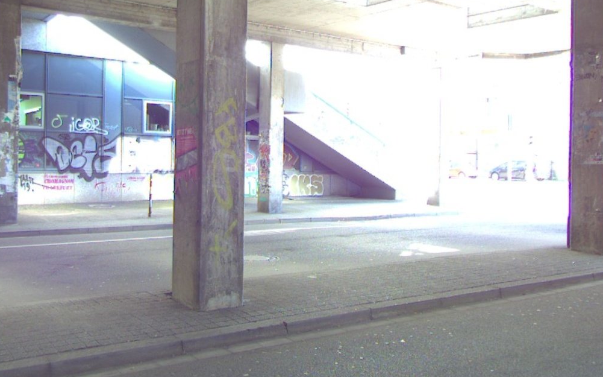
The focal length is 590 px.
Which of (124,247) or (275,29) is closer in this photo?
(124,247)

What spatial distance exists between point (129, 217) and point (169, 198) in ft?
26.3

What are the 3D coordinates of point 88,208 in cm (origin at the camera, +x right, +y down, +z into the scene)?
(-533, 50, 1424)

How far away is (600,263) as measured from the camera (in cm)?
866

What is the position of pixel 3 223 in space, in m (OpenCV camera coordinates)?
(-5.86, 0.68, 11.00)

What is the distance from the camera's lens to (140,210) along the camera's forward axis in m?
14.3

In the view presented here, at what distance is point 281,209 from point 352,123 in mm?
5719

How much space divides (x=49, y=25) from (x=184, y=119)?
1218cm

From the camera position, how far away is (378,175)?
70.5 ft

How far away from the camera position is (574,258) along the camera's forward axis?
894 centimetres

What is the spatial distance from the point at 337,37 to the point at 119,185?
25.0 ft

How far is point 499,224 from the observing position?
14069 mm

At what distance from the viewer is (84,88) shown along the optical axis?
16119 mm

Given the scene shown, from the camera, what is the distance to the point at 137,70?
17178 mm

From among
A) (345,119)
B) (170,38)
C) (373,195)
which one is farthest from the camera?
(373,195)

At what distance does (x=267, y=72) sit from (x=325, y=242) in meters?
6.66

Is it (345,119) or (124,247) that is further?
(345,119)

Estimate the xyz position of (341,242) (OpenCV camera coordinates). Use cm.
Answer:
(64, 88, 1041)

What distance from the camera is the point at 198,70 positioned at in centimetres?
508

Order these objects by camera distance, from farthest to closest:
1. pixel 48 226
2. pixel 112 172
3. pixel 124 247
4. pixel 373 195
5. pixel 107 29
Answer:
pixel 373 195 → pixel 112 172 → pixel 107 29 → pixel 48 226 → pixel 124 247

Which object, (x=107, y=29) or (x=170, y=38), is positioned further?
(x=107, y=29)

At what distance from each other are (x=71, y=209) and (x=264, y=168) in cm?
514

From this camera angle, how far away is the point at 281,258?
8591 millimetres
